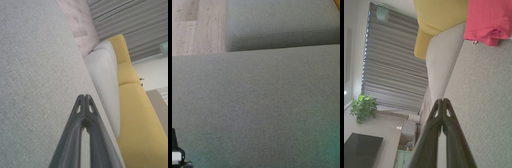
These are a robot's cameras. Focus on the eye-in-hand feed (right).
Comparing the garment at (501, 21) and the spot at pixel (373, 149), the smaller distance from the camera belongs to the garment at (501, 21).
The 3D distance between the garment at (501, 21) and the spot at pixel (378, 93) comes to 4.372m.
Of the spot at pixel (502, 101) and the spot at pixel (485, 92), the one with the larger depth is the spot at pixel (485, 92).
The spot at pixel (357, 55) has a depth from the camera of 3.654m.
